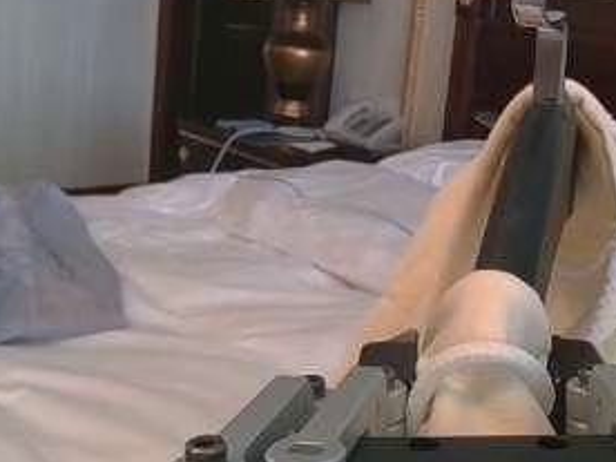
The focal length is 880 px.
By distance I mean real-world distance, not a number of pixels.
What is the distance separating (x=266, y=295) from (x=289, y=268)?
0.408 ft

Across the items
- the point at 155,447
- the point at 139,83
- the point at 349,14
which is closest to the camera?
the point at 155,447

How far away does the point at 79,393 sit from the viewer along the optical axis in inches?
36.41

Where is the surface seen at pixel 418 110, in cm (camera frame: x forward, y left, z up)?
(266.8, -34.1, 37.1)

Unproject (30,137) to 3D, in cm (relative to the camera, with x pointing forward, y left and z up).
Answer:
(363.7, 109.1, 38.0)

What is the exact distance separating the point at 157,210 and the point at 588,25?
3.783 feet

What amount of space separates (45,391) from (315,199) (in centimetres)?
77.4

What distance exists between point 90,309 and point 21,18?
105.58 inches

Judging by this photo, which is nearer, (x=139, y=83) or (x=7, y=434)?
(x=7, y=434)

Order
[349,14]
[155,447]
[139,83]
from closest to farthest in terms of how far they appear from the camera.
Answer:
[155,447]
[349,14]
[139,83]

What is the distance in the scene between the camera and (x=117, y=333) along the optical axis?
1.09 metres

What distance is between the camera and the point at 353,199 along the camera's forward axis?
163.9 cm

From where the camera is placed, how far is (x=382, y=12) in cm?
273.2

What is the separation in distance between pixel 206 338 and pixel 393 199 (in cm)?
63.5

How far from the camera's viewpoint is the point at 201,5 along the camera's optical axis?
370.6 centimetres

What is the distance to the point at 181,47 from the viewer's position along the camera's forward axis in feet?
12.29

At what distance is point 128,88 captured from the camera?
12.549 feet

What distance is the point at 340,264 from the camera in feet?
4.50

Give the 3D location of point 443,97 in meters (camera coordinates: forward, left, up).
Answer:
(2.575, -0.404, 0.400)

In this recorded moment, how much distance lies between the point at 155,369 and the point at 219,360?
0.08 meters

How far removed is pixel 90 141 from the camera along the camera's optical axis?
3.79m
